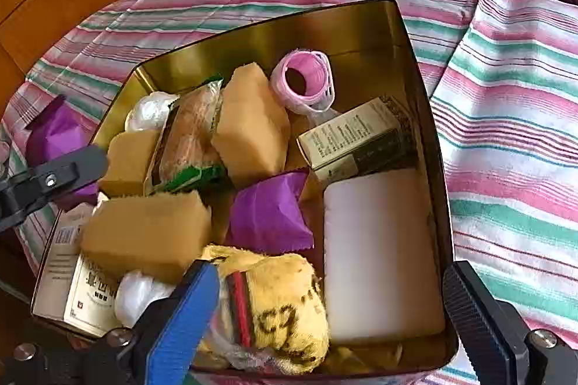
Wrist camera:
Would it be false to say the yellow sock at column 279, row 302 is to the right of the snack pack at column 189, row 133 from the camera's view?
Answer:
no
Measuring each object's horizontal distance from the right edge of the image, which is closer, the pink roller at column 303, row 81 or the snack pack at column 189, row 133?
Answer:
the pink roller
